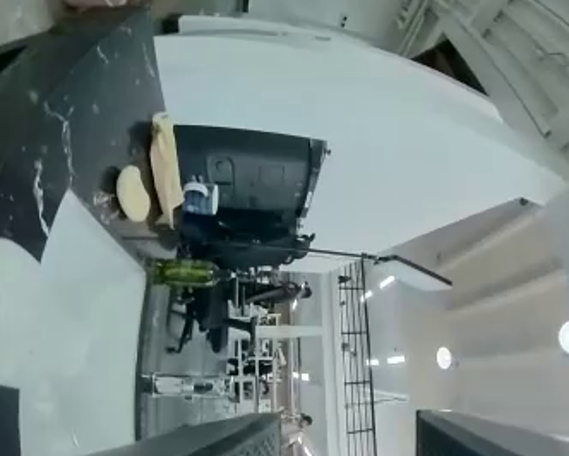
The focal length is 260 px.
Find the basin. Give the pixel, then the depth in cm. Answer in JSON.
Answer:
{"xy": [112, 360], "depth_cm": 37.1}

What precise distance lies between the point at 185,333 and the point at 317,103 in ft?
7.243

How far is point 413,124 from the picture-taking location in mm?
938

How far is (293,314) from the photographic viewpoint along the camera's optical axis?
6.178 meters

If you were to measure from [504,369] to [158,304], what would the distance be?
585.9 centimetres

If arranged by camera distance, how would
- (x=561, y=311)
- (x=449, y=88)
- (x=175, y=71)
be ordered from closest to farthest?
(x=175, y=71) → (x=449, y=88) → (x=561, y=311)

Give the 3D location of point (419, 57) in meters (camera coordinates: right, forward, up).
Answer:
(1.609, 2.959, 2.344)

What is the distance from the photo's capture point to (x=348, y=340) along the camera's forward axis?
18.634 feet

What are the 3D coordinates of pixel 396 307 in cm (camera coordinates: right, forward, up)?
(278.4, 584.3, -195.2)

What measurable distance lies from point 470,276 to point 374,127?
5.679 metres

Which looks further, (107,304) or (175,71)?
(175,71)

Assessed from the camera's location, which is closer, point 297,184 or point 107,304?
point 107,304

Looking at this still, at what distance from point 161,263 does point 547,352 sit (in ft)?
18.007

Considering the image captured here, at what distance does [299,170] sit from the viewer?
1.428 meters

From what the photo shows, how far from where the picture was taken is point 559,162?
1035 millimetres

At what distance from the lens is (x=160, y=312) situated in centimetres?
58.0

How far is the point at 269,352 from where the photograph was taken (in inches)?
218.11

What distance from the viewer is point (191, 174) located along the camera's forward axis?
1440mm
